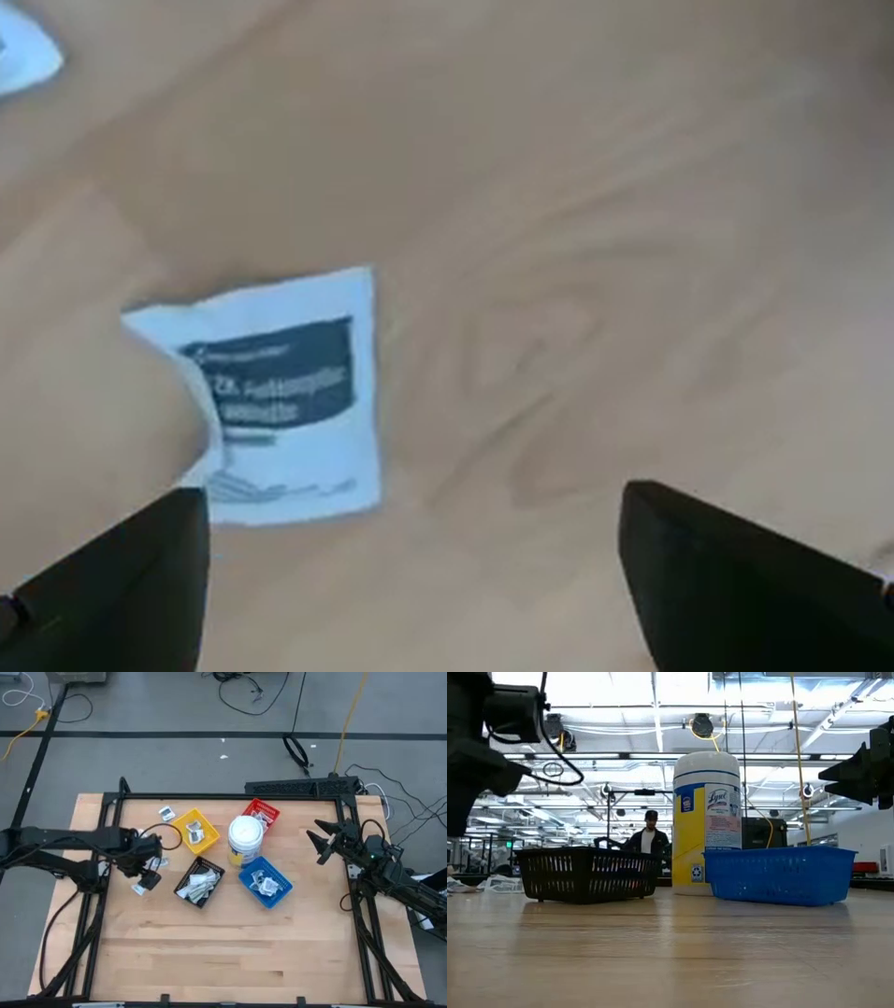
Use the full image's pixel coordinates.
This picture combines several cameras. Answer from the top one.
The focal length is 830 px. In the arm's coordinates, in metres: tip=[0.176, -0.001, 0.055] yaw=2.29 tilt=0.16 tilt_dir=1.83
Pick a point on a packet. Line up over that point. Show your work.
Packet: at (268, 393)
Spot straight below the gripper: (338, 338)
Offset right in the picture ≈ -0.015 m
Offset up in the picture ≈ -0.011 m
Picture right, in the arm's axes = (cos(yaw), sin(yaw)) = (cos(2.29), sin(2.29)) = (-0.659, 0.752)
Picture up, in the arm's axes = (-sin(yaw), cos(yaw)) = (-0.752, -0.659)
Move = offset right * picture right + offset up * picture up = -0.015 * (-0.659, 0.752) + (-0.011) * (-0.752, -0.659) = (0.018, -0.004) m
Goal = tip + move = (0.176, -0.001) + (0.018, -0.004) = (0.194, -0.005) m
Length of the move = sqrt(0.018^2 + (-0.004)^2) = 0.018 m
Already lined up (within 0.02 m)? 0.018 < 0.02, so yes
